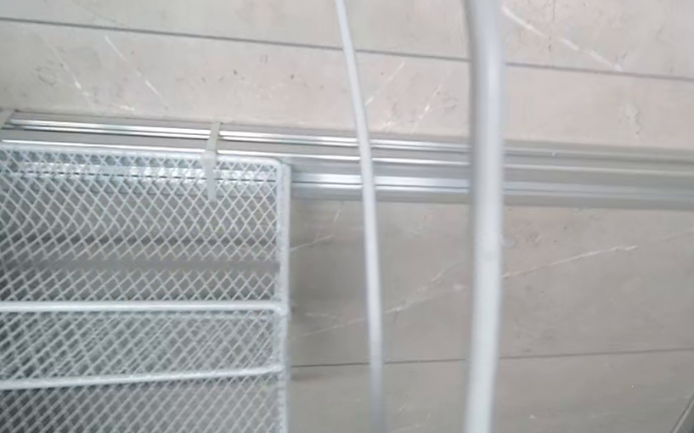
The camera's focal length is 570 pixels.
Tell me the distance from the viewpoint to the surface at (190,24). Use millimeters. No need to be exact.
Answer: 326
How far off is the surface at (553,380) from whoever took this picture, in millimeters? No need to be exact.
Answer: 516
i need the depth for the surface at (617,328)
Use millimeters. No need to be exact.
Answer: 481
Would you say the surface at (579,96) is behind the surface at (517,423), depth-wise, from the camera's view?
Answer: No
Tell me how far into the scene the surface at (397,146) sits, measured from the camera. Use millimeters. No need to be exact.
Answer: 369
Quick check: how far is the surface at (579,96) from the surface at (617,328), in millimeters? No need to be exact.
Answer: 229
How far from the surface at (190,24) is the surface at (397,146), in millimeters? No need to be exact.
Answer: 133
